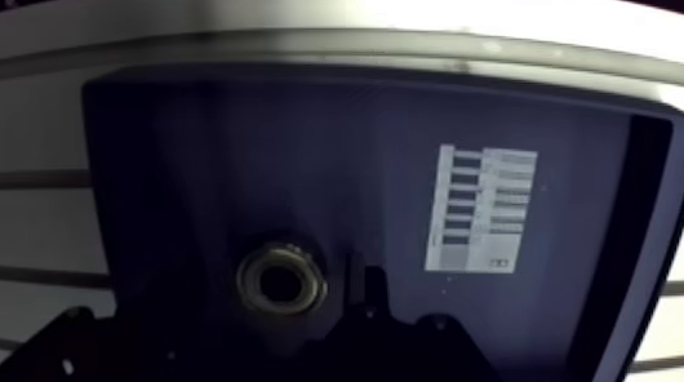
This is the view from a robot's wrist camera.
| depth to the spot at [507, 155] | 0.17 metres |
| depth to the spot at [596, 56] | 0.16 metres |
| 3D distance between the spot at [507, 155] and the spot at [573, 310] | 0.08 metres |
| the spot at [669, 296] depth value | 0.20 metres |
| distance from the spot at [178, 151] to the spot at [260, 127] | 0.03 metres |
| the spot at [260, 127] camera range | 0.17 metres |
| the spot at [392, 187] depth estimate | 0.17 metres |
